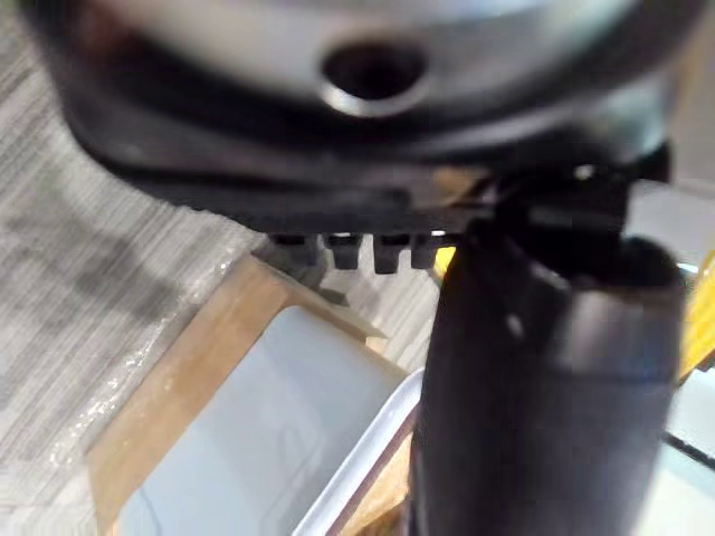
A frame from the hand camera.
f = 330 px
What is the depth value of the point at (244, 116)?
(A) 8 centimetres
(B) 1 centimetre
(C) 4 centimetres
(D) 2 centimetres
C
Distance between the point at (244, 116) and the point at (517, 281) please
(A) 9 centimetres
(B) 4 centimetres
B
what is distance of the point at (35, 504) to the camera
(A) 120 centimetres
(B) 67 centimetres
B
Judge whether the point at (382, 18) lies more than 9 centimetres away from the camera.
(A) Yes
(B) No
B
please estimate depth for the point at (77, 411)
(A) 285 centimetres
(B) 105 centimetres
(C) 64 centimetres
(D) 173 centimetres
C
